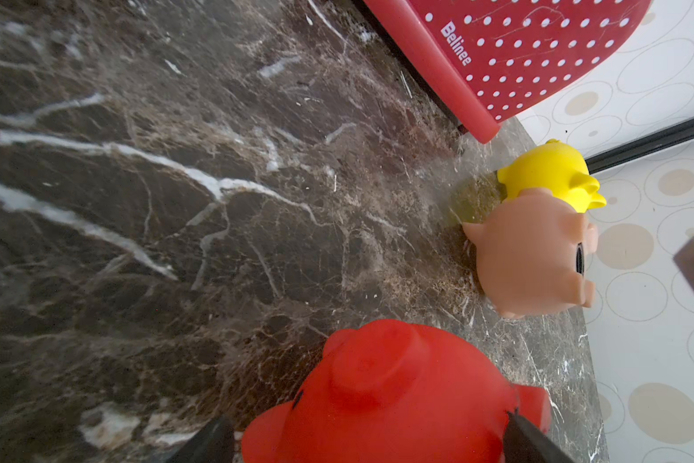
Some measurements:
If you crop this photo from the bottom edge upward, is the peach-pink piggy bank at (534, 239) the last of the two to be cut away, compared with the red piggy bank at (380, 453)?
yes

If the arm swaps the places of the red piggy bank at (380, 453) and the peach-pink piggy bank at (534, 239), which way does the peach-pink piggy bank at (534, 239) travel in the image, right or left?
left

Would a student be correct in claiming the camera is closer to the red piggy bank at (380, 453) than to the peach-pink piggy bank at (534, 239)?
yes

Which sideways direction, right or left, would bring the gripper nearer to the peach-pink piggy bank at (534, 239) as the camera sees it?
right

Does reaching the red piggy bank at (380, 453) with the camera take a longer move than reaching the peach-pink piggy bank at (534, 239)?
no

